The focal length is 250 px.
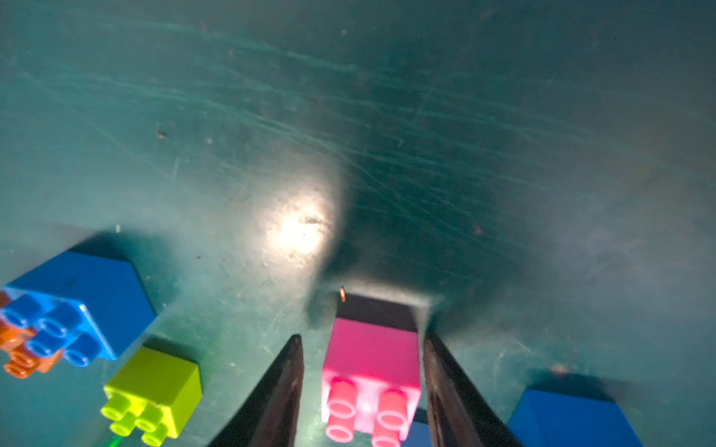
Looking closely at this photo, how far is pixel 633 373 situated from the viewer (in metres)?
0.086

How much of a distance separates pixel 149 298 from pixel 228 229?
0.194 feet

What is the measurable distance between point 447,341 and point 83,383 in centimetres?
22.3

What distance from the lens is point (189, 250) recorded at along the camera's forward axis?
9.2cm

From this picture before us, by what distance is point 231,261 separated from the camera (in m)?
0.091

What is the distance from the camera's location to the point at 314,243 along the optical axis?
3.23 inches

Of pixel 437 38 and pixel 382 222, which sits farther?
pixel 382 222

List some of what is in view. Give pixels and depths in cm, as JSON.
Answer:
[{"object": "pink brick", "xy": [370, 360], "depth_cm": 8.1}]

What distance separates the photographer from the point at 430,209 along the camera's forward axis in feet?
0.232

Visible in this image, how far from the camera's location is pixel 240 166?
0.074 metres

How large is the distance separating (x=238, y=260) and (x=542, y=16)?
103mm

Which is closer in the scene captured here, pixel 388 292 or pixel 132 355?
pixel 388 292

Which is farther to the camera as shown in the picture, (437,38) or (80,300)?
(80,300)

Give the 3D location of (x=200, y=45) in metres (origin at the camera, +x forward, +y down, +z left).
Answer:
(0.061, -0.039, 0.038)

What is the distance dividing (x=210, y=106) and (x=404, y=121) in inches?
2.02

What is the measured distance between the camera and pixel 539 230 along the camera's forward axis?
0.069 m

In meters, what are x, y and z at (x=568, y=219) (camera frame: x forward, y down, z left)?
(0.066, 0.000, -0.056)

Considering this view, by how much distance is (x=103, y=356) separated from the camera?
0.096 metres
